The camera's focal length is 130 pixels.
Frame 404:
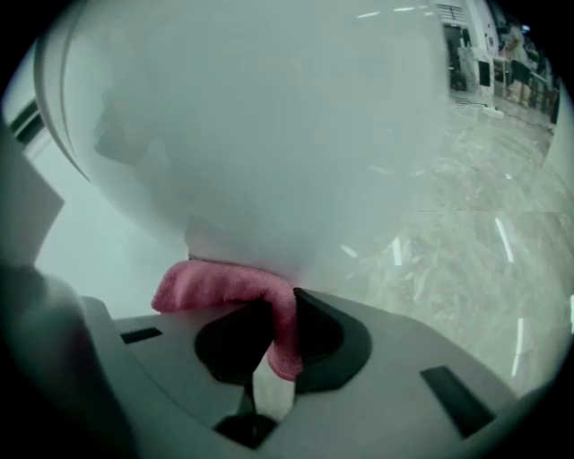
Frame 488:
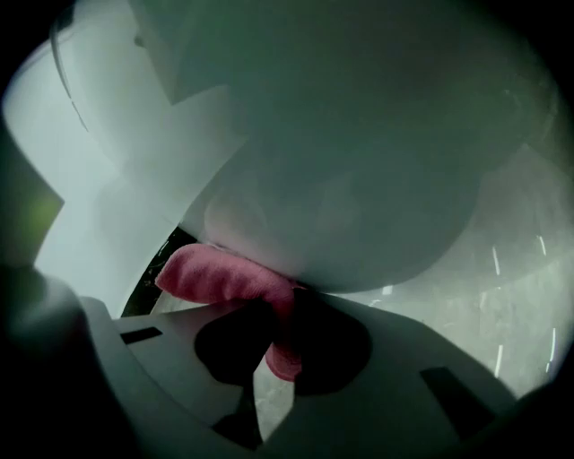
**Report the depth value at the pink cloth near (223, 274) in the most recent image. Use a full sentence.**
The camera sees the pink cloth near (223, 274) in the most recent image at a depth of 10.0 cm.

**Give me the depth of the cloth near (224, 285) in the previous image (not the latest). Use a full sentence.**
The cloth near (224, 285) in the previous image (not the latest) sits 9.4 cm from the camera.

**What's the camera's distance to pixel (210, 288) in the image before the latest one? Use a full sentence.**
Pixel (210, 288) in the image before the latest one appears at a camera distance of 9.4 cm.

